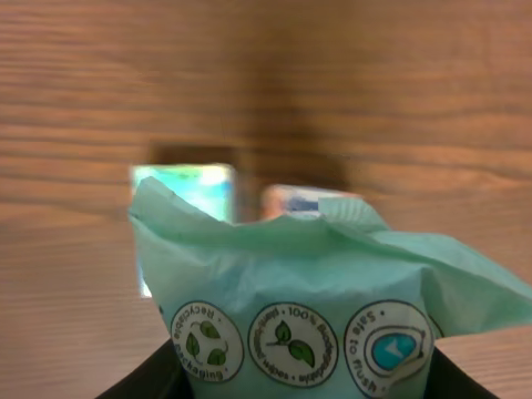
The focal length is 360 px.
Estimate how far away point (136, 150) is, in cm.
22.2
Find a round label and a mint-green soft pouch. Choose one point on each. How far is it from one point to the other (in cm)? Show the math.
Round label: pixel (293, 341), depth ≈ 6.0 cm
Mint-green soft pouch: pixel (309, 304), depth ≈ 5.9 cm
Gap across the image ≈ 0.7 cm
Depth gap = 6.0 - 5.9 = 0.1 cm
Total distance = √(gap across the image² + depth gap²) = √(0.7² + 0.1²) = 0.7 cm
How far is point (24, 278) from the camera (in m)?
0.22
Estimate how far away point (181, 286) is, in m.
0.07
